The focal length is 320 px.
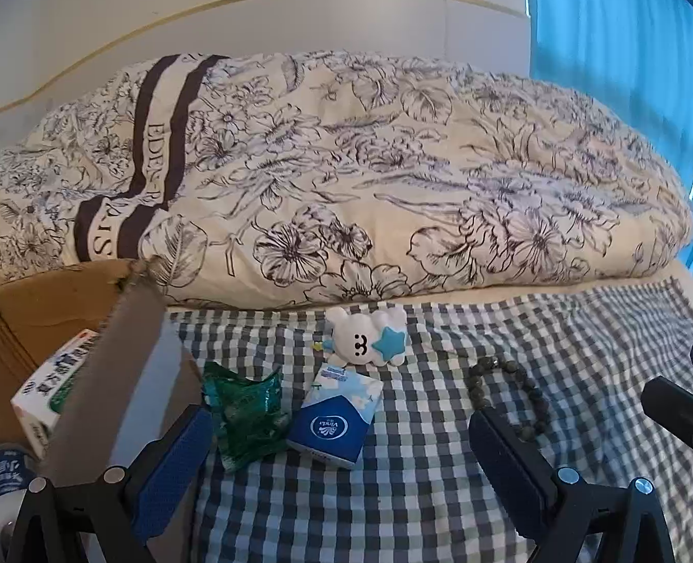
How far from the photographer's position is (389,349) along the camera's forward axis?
0.800ft

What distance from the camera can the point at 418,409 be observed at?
22.5cm

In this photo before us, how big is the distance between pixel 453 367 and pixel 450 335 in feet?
0.107

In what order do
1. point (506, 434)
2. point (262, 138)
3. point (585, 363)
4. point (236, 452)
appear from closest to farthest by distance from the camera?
point (506, 434) < point (236, 452) < point (585, 363) < point (262, 138)

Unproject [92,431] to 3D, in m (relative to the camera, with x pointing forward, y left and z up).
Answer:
(0.082, 0.098, -0.054)

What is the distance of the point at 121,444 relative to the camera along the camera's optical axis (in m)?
0.097

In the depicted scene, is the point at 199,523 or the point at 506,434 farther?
the point at 199,523

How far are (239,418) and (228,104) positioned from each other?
0.508 meters

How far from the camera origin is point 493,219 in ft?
0.995

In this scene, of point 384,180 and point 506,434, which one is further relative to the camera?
point 384,180

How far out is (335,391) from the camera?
21.7cm

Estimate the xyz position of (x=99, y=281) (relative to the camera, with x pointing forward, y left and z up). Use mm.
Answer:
(151, 151, 5)

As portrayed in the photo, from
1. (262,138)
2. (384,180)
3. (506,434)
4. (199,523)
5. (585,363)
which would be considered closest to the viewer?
(506,434)

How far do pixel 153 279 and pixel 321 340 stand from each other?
166 millimetres

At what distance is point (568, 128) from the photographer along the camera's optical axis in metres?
0.435

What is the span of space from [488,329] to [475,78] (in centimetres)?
49.2

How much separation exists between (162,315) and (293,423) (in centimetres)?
11.4

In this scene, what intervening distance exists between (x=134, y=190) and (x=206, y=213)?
0.249 m

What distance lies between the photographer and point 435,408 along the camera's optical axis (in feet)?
0.738

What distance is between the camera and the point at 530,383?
0.755ft

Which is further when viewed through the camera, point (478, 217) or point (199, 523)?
point (478, 217)

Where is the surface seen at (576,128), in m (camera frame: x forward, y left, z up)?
(0.440, -0.442, 0.315)

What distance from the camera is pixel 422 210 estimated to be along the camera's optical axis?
0.307 meters
